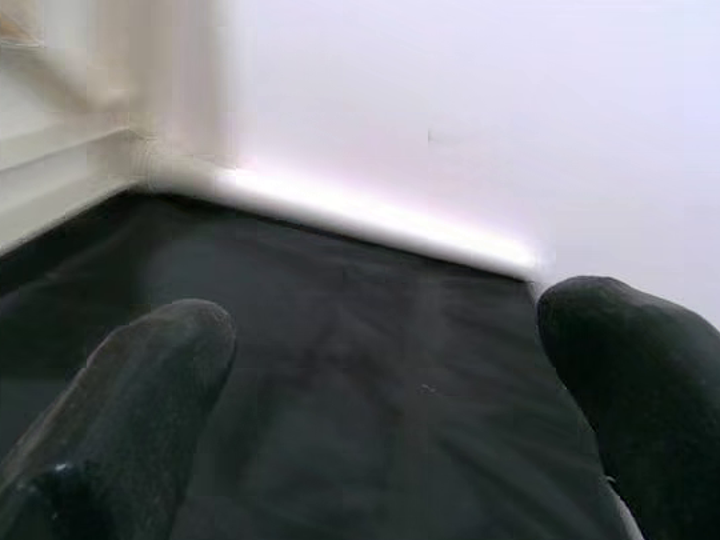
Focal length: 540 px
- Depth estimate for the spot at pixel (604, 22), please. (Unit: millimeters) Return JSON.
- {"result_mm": 429}
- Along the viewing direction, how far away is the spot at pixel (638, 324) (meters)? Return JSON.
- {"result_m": 0.079}
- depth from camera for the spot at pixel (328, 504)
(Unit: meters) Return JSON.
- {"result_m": 0.243}
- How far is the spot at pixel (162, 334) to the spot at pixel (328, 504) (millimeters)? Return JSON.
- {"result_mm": 191}
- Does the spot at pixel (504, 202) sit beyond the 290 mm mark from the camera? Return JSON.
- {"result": true}
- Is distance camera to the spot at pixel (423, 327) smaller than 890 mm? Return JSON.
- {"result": true}
